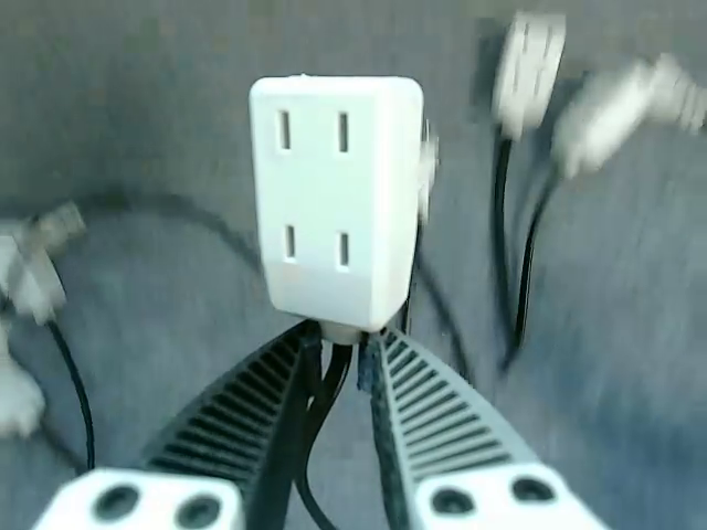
Query: Next: depth of point [580, 77] minus depth of point [284, 216]. A rough figure will do. Tell me briefly.
Result: Around 140 mm deeper.
Query: For this image, determine the depth of the white outlet socket at [334, 199]. A rough figure will do. Tell me briefly.
Result: Around 105 mm.
Query: what is distance of point [582, 64] to the camera
A rough figure will do. Tell me briefly.
Result: I'd estimate 252 mm.
